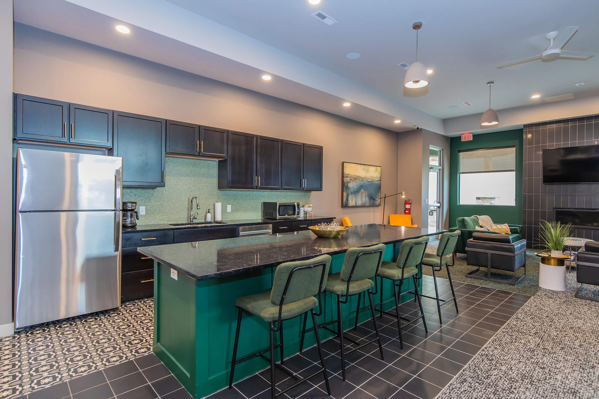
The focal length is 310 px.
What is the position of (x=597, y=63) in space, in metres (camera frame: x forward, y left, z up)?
(4.96, -4.84, 2.21)

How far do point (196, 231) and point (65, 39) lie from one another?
2.69 meters

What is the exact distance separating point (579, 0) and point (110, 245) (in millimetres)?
5798

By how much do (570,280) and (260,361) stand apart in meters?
5.32

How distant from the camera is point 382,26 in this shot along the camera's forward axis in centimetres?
389

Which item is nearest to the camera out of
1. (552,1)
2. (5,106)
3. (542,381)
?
(542,381)

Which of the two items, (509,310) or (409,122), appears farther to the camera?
(409,122)

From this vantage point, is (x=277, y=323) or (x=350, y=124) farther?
(x=350, y=124)

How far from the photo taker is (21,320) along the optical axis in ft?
9.43

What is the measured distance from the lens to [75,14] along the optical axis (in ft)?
10.1

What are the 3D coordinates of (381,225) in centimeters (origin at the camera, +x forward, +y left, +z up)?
(468, -126, -40)

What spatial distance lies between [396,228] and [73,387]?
3787 mm

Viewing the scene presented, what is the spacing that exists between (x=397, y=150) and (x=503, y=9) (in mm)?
5195

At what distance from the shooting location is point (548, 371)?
7.62 ft

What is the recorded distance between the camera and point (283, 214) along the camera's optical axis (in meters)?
5.23

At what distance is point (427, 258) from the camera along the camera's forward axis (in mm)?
3549

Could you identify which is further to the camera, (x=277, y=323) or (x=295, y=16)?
(x=295, y=16)

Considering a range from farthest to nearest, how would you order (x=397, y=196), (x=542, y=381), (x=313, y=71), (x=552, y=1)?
(x=397, y=196), (x=313, y=71), (x=552, y=1), (x=542, y=381)

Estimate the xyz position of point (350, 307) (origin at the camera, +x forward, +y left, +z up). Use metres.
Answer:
(3.07, -0.51, -1.09)

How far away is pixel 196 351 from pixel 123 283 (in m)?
2.12

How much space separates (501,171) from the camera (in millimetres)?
8625

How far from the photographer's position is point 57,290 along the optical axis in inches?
120

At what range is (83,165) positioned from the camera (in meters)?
3.17
